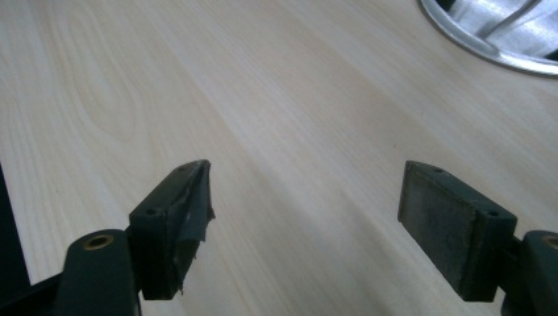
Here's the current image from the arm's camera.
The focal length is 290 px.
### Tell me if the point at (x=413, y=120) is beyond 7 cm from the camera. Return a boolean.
True

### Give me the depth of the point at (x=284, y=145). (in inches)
Approximately 5.8 in.

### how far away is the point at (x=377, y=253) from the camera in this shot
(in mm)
Approximately 122 mm.

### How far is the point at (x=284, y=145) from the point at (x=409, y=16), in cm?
Approximately 12.4 cm.

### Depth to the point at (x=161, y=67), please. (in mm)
Approximately 177 mm.

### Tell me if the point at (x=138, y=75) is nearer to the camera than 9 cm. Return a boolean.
False

